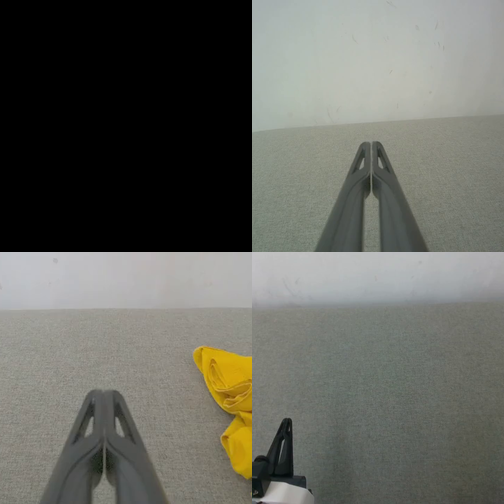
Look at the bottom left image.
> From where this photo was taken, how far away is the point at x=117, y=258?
~576mm
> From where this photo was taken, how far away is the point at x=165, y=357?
~346mm
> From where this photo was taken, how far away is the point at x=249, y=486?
~227mm
